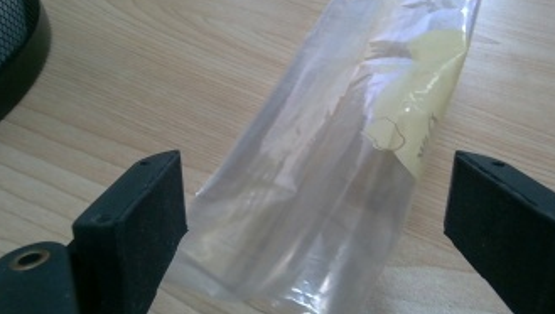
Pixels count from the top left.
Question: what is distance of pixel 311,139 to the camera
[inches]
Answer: 6.7 in from the camera.

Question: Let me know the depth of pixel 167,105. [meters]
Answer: The camera is 0.184 m from pixel 167,105.

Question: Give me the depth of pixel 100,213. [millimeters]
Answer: It's about 68 mm away.

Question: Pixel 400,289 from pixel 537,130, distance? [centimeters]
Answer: They're about 11.4 cm apart.

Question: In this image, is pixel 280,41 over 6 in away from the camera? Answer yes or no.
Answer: Yes

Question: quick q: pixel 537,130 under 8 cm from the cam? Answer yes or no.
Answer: No

